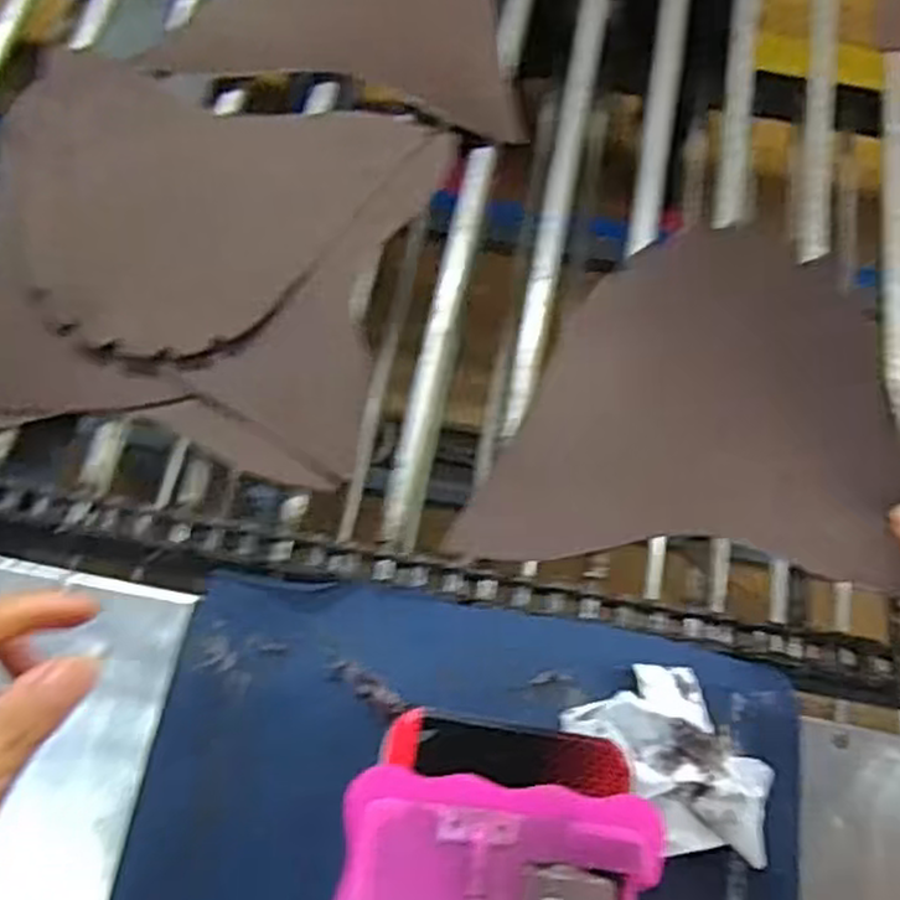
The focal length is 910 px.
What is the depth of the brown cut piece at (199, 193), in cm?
57.6
